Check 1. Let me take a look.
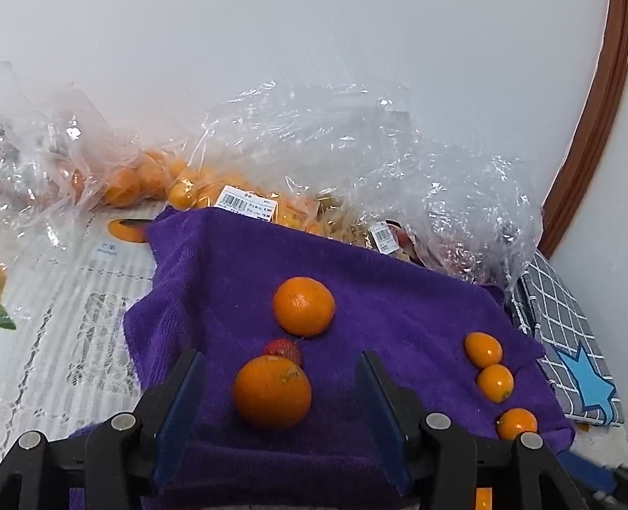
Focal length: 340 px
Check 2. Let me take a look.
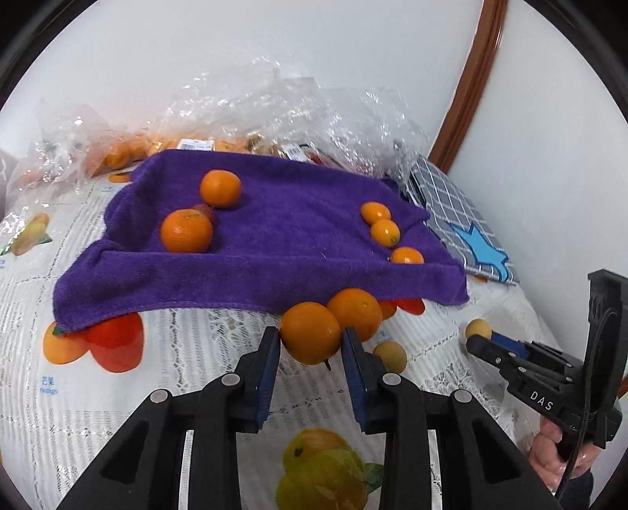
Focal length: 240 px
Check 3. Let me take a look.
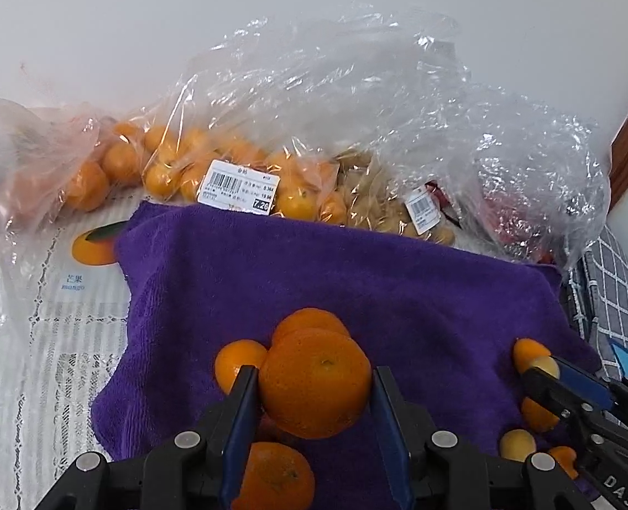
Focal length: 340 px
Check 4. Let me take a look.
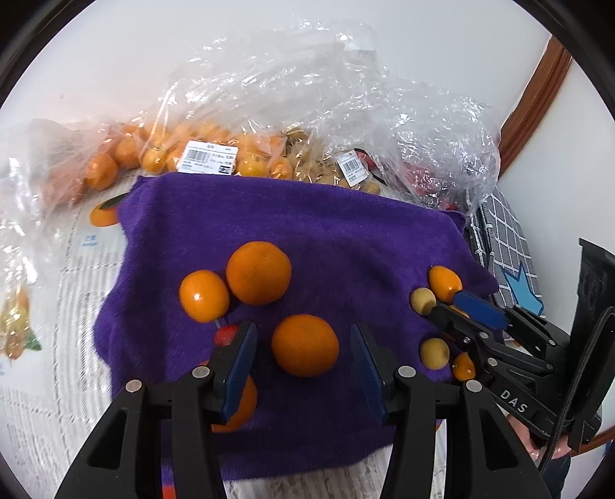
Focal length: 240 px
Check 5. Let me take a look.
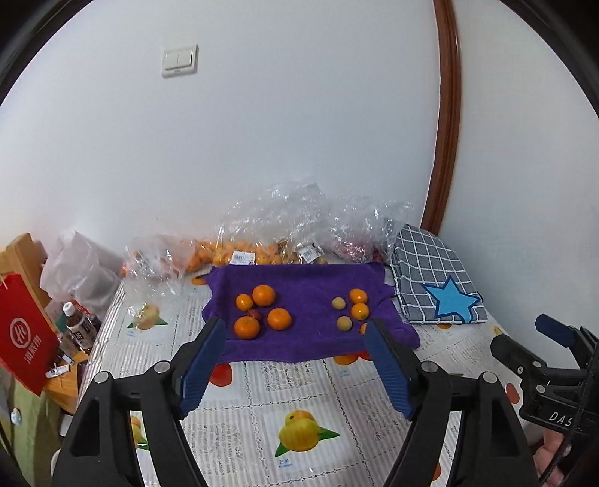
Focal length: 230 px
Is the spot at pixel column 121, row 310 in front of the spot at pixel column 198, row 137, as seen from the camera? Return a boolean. True
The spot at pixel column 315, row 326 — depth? Roughly 40.4 cm.
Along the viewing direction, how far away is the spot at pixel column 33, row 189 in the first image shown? Looks like 18.8 cm.
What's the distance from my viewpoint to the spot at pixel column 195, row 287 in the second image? Around 14.1 cm.
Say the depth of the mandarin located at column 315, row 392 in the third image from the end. I'd estimate 9.9 cm.
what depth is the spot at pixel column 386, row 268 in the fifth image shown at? The spot at pixel column 386, row 268 in the fifth image shown sits about 58.2 cm away.
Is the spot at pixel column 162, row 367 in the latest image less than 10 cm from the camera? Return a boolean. True
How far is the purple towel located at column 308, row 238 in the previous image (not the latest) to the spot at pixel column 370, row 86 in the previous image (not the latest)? It's about 21.7 cm.
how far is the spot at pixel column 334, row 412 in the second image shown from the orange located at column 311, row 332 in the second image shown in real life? Looks like 6.1 cm.
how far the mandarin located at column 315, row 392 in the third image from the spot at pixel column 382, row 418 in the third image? Roughly 2.2 cm in a straight line.
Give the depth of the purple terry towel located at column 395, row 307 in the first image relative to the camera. Roughly 31.5 cm.
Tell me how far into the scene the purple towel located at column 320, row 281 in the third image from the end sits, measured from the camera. Its depth is about 23.4 cm.
